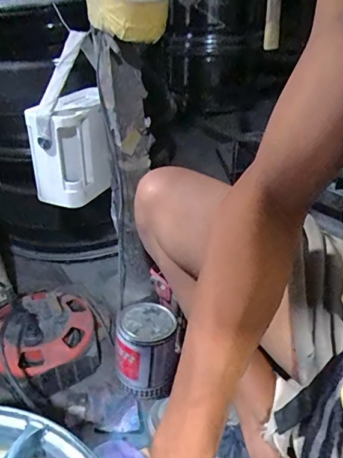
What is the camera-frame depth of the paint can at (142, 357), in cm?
75.7
